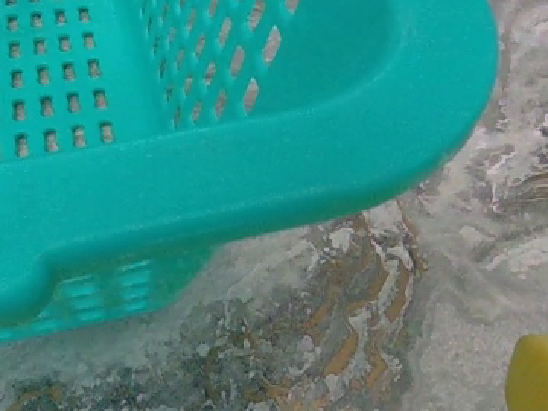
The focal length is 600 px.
what depth is the point at (x=539, y=72) at
A. 10.9 centimeters B. 50.8 centimeters C. 109.9 centimeters D. 23.5 centimeters
D. 23.5 centimeters
How far from the camera would you say the point at (x=515, y=381) is?
A. 10.2 centimeters B. 15.3 centimeters
A. 10.2 centimeters
Determine whether the point at (x=370, y=230) is located at a distance greater than 33 centimeters from the camera.
A. Yes B. No
B. No
Please report the distance between the lens and the point at (x=442, y=70).
A. 4.4 centimeters B. 7.2 centimeters
B. 7.2 centimeters
Distance from the point at (x=414, y=315) to the point at (x=239, y=81)?
A. 8.4 centimeters B. 4.0 centimeters
A. 8.4 centimeters
What distance separates the point at (x=297, y=382) from the camera?
A. 26.3 centimeters B. 44.4 centimeters C. 15.6 centimeters
C. 15.6 centimeters
